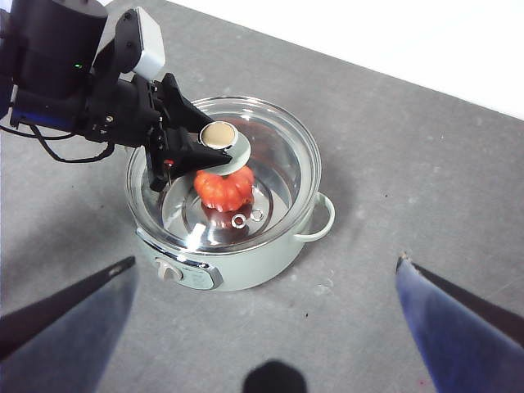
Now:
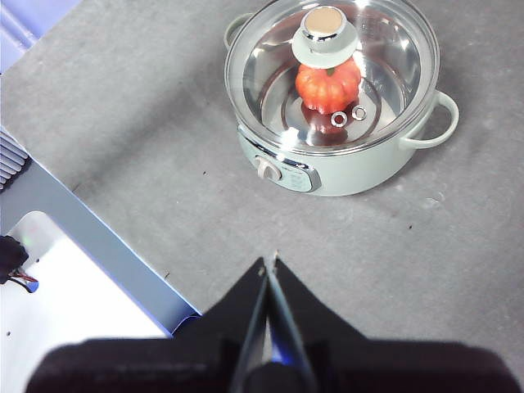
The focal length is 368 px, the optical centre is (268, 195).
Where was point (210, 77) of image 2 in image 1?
[105, 180]
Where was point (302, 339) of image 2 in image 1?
on the gripper
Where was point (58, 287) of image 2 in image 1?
out of view
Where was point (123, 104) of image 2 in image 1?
[5, 211]
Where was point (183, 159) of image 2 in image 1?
[74, 266]
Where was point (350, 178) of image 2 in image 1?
[247, 275]
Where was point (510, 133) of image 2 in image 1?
[378, 222]
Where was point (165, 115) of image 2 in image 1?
[54, 220]
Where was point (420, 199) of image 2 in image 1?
[313, 287]
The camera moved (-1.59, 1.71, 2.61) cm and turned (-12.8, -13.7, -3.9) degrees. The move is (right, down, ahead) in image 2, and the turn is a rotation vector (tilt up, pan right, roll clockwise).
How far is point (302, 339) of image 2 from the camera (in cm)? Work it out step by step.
Same point in image 1: it moves with the camera, so can't triangulate
Depth by eye ≈ 7.9 cm
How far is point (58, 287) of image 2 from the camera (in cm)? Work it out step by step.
Same point in image 1: out of view, so can't triangulate
Depth by eye ≈ 52.4 cm
